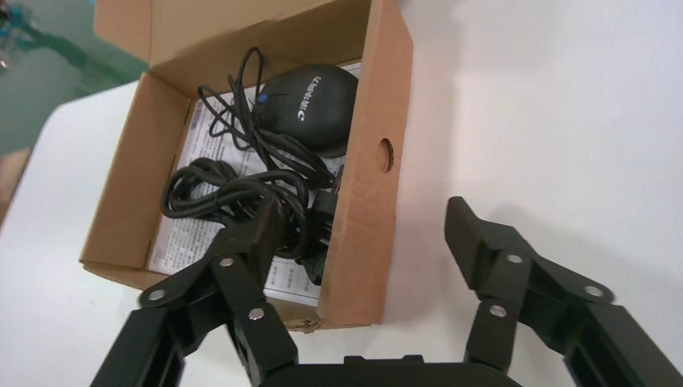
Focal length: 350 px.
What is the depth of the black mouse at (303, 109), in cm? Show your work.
Actual span: about 4.8 cm
Edges: (297, 140), (314, 64)
Apparent span = sqrt((314 - 297)^2 + (140 - 64)^2) = 78 px
Depth = focal length * actual span / apparent span = 350 * 4.8 / 78 = 21.5 cm
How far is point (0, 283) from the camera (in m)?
0.461
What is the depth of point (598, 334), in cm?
8.3
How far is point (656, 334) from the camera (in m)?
0.129
